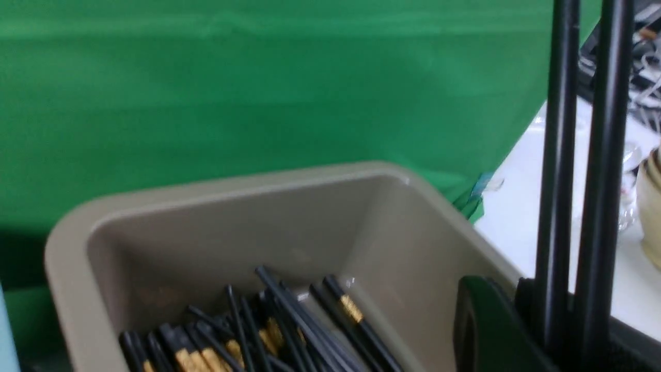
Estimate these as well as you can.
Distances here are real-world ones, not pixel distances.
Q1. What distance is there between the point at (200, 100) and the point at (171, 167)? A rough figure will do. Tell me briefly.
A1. Best guess: 4 centimeters.

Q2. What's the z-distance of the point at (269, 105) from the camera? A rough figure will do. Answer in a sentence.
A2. The point at (269, 105) sits about 22 centimeters away.

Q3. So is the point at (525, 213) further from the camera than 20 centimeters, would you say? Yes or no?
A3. Yes.

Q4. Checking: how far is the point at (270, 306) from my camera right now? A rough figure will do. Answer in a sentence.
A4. I'd say 28 centimeters.

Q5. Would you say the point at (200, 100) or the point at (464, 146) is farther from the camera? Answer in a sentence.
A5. It would be the point at (464, 146).

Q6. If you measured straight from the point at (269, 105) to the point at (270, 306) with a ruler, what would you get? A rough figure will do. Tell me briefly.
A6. Roughly 13 centimeters.

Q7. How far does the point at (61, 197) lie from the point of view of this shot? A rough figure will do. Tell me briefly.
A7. Roughly 19 centimeters from the viewpoint.

